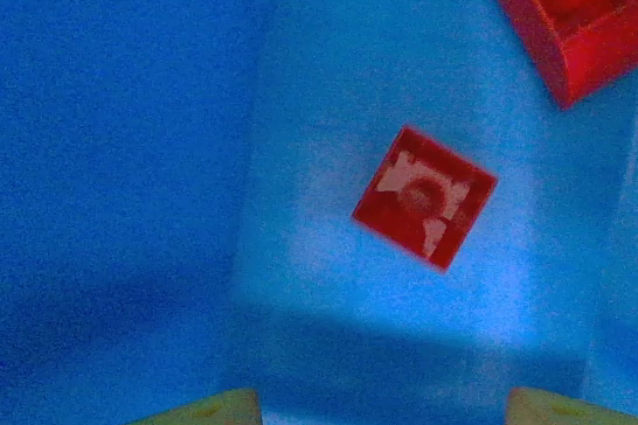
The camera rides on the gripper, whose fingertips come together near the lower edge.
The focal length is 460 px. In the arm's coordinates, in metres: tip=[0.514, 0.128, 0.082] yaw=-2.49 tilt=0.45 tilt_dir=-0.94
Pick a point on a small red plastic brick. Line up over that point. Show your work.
Small red plastic brick: at (424, 199)
Spot straight below the gripper: (380, 342)
Offset right in the image ~ 0.014 m
Offset up in the image ~ 0.047 m
Image right, in the arm's axes = (cos(yaw), sin(yaw)) = (cos(-2.49), sin(-2.49)) = (-0.795, -0.606)
Image up, in the arm's axes = (-sin(yaw), cos(yaw)) = (0.606, -0.795)
Move = offset right * image right + offset up * image up = 0.014 * (-0.795, -0.606) + 0.047 * (0.606, -0.795) = (0.017, -0.046) m
New position = tip + move = (0.514, 0.128) + (0.017, -0.046) = (0.531, 0.082) m
Distance to move = sqrt(0.017**2 + (-0.046)**2) = 0.049 m
Lined up before moving (within 0.02 m)? 0.049 >= 0.02, so no
